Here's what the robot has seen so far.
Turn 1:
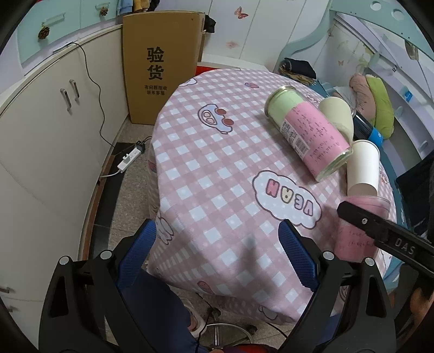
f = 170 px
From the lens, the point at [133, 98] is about 955 mm away.
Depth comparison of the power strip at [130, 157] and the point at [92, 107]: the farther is the power strip at [130, 157].
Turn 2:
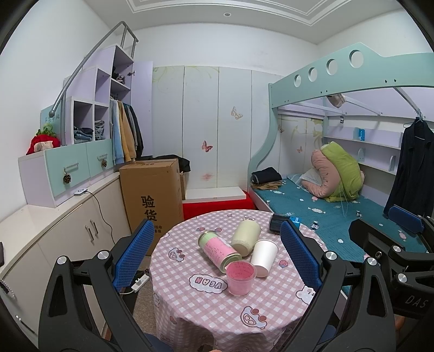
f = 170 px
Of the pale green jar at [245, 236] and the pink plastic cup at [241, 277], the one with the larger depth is the pale green jar.
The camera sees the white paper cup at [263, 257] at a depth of 366 mm.
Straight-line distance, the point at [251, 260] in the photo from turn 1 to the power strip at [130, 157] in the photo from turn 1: 1000 mm.
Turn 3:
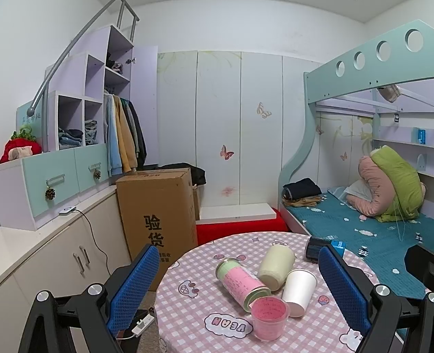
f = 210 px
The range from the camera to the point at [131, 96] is 1660 mm.
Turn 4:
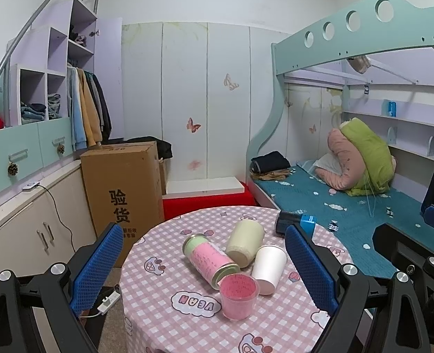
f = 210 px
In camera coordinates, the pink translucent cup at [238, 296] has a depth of 301 mm.
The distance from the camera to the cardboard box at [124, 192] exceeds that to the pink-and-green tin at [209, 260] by 764 mm.
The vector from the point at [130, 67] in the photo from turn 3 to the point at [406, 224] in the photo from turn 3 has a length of 2644 mm.
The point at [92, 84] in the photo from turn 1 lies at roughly 531 mm from the camera.
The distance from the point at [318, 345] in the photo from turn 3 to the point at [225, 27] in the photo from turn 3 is 2236 mm.
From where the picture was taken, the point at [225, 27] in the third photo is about 1651 mm away.
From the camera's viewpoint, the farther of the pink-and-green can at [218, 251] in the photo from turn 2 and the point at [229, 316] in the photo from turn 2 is the pink-and-green can at [218, 251] in the photo from turn 2.
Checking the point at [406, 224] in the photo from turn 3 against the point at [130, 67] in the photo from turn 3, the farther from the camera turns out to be the point at [130, 67] in the photo from turn 3.
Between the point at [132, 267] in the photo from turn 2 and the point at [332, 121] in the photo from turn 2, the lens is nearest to the point at [132, 267] in the photo from turn 2.
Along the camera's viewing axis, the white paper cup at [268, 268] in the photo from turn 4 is 373 mm out.
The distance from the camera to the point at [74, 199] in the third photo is 904 mm.
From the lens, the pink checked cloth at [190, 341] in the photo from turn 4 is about 269 mm away.
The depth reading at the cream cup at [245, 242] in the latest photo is 444 mm.
